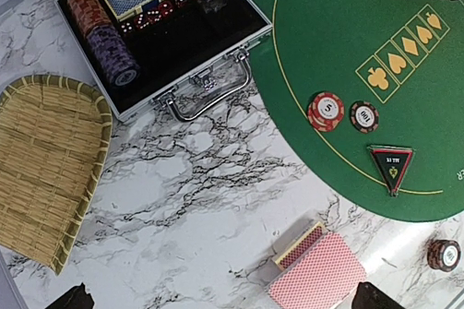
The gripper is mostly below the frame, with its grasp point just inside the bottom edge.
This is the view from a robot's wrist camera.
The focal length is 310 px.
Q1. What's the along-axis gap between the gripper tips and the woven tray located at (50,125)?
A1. 25.1 cm

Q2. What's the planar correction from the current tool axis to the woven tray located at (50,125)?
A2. 20.3 cm left; 3.1 cm down

